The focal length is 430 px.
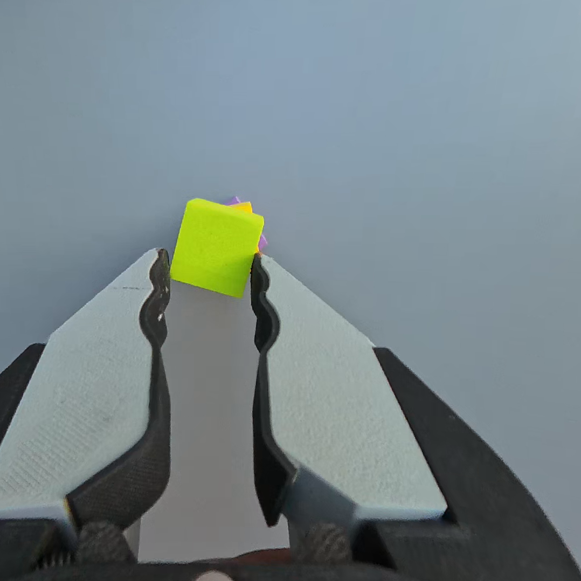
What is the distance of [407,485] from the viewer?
0.071 metres

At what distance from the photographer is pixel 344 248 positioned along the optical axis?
0.739 ft

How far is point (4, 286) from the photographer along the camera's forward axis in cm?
20.8

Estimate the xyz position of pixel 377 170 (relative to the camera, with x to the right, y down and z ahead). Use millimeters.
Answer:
(37, -56, 218)

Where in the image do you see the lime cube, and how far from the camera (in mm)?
(215, 248), 140 mm

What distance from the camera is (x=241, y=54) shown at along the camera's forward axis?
7.76 inches

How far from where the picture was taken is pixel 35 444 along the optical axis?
65 mm

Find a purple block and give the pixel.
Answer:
[234,200]

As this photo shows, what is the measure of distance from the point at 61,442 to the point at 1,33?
20.7 centimetres

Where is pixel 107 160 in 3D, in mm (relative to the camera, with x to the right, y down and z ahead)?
(-91, -63, 200)

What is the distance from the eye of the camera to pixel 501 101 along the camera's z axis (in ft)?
0.709

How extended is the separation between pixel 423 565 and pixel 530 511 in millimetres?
20

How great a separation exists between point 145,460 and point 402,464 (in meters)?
0.042

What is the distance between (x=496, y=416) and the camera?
0.847ft

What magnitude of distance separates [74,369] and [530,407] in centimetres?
24.8

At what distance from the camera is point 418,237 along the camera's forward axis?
228 millimetres
